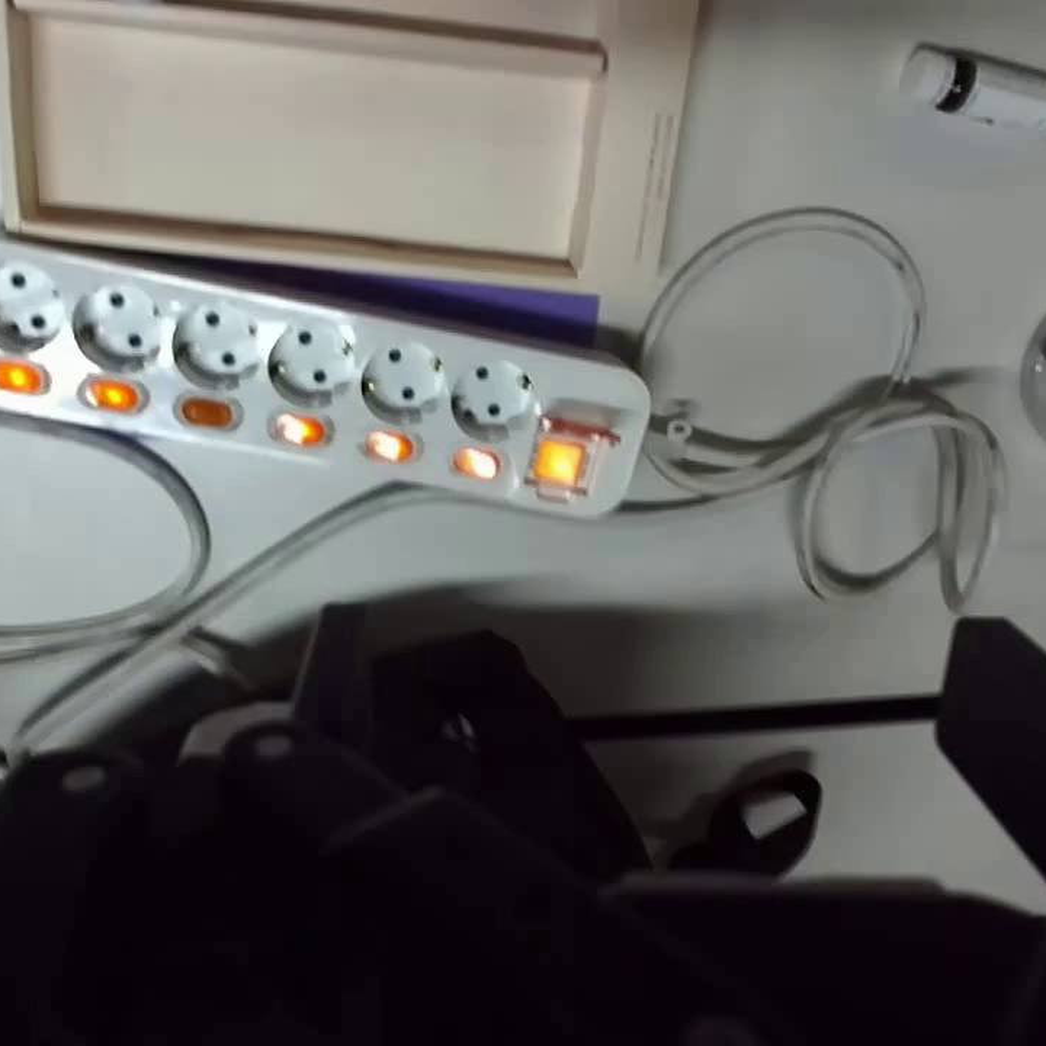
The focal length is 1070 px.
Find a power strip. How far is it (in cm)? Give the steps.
Location: (150, 353)
Edges: (275, 457), (306, 301)
Size in the image = sqrt((306 - 275)^2 + (457 - 301)^2) = 159 px
True size: about 7.5 cm
Depth = focal length * true size / size in the image = 1070 * 7.5 / 159 = 50.5 cm
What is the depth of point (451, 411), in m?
0.493
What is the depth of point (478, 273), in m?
0.485
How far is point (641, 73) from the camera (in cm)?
46.4
